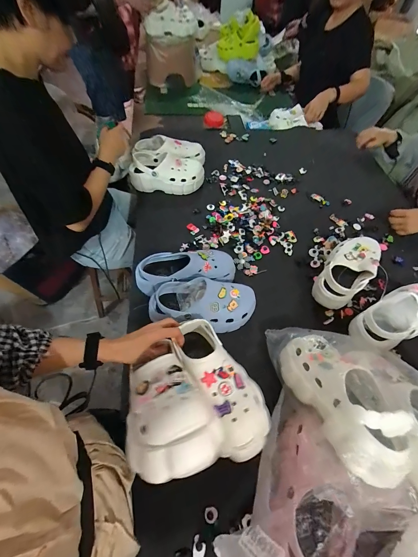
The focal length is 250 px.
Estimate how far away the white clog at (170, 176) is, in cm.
87.1
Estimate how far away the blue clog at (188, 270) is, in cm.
65.3
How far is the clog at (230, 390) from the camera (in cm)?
47.2
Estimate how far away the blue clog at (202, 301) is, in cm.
60.5
